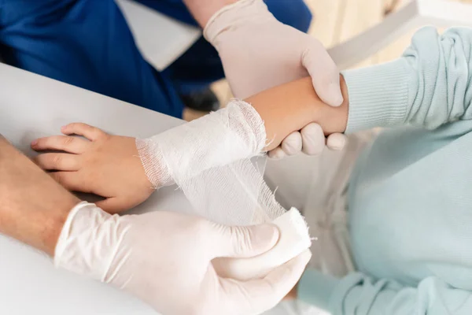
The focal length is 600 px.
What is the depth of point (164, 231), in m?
0.52
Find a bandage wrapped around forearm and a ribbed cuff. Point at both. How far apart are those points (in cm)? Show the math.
Bandage wrapped around forearm: pixel (225, 179), depth ≈ 58.2 cm
Ribbed cuff: pixel (377, 95), depth ≈ 63.5 cm
Difference across the image ≈ 18.4 cm
Depth difference = 63.5 - 58.2 = 5.3 cm
Total distance = √(difference across the image² + depth difference²) = √(18.4² + 5.3²) = 19.1 cm
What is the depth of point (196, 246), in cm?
51.7
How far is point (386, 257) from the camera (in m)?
0.69
